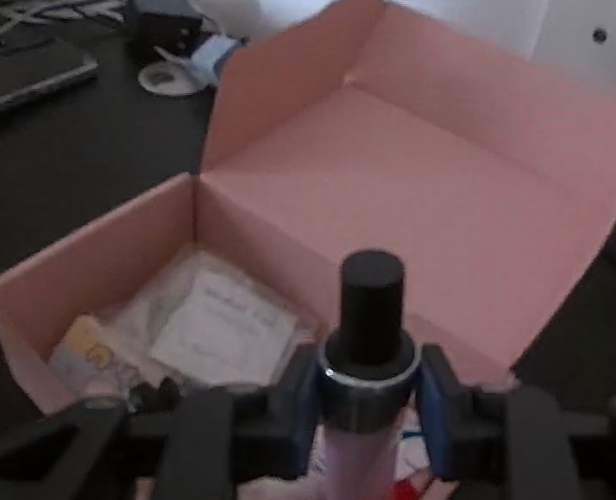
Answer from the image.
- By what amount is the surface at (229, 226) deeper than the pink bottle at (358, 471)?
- About 16.3 cm.
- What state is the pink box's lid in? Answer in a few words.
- open
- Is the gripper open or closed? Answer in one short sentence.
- The gripper is closed around a bottle.
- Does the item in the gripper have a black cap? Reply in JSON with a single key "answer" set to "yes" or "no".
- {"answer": "yes"}
